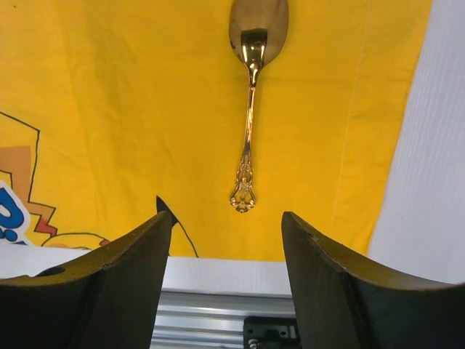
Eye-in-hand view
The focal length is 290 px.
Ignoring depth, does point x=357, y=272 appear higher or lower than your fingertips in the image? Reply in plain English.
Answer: In the image, point x=357, y=272 appears lower than the fingertips.
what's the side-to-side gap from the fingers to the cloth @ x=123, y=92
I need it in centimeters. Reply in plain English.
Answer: Measured left/right from the fingertips, the cloth @ x=123, y=92 sits 9.0 centimeters to the left.
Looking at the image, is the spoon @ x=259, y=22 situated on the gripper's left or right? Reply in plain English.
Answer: To reach the spoon @ x=259, y=22, the hand has to go right.
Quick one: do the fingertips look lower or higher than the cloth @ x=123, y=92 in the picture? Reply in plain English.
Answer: In the picture, the fingertips appear lower than the cloth @ x=123, y=92.
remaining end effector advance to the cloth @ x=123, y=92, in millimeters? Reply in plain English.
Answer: Projected onto the approach axis, the distance from the fingertips to the cloth @ x=123, y=92 comes to 133 millimeters.
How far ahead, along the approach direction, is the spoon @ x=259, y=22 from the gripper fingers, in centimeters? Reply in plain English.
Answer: The approach depth from the fingertips to the spoon @ x=259, y=22 is about 14.0 centimeters.
